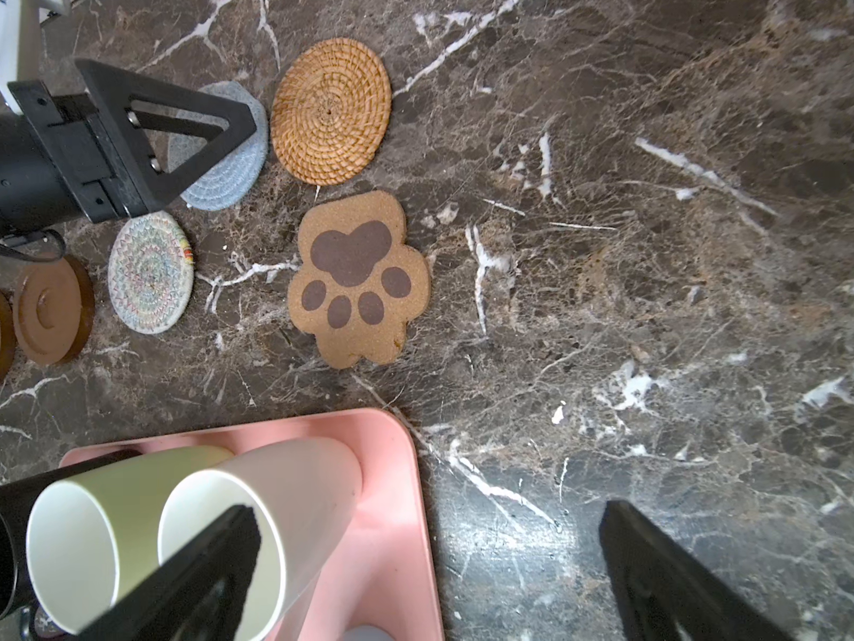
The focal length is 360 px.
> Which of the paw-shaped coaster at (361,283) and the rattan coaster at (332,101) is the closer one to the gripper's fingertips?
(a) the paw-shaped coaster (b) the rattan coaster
a
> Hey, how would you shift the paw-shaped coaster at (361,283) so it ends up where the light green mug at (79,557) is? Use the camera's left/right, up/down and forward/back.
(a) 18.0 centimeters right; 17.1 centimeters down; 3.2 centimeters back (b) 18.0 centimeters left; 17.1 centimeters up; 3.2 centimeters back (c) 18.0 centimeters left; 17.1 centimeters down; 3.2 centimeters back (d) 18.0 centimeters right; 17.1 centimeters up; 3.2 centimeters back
c
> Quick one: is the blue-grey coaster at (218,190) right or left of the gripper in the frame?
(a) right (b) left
b
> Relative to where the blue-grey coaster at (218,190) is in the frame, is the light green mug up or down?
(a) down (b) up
a
